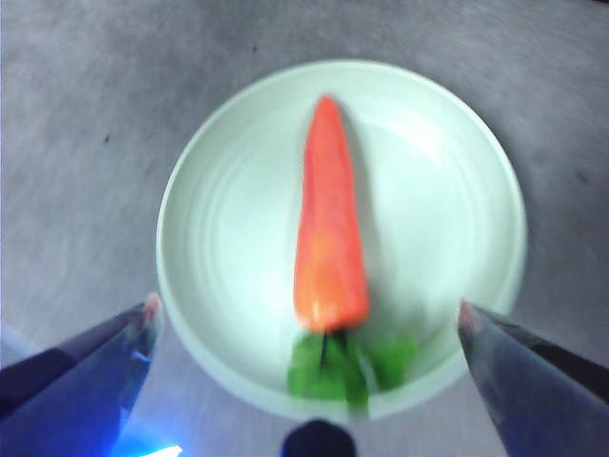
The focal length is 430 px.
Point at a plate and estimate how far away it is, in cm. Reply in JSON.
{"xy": [441, 208], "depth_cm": 24.2}
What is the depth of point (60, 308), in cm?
28.2
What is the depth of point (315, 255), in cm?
21.5
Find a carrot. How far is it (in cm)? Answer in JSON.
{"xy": [330, 292], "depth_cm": 20.8}
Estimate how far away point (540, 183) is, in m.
0.237
